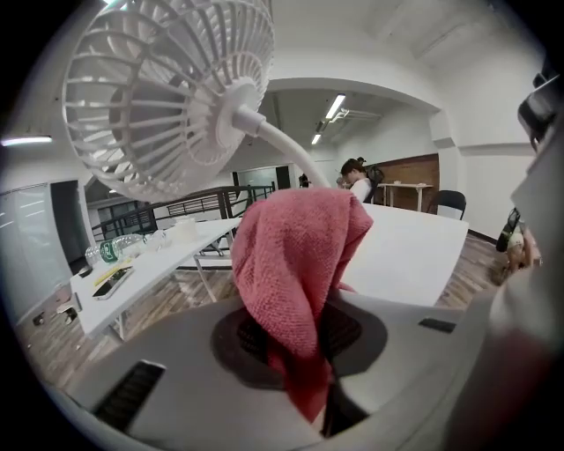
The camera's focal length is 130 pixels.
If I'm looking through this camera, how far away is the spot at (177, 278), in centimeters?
Close to 128.9 cm.
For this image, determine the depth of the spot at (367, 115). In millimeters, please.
It's 2691 mm away.
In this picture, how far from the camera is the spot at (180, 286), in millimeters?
Around 1151 mm.
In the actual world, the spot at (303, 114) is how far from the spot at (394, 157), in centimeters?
It's about 307.8 cm.
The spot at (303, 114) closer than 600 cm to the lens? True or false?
True
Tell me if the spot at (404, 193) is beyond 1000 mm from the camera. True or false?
True
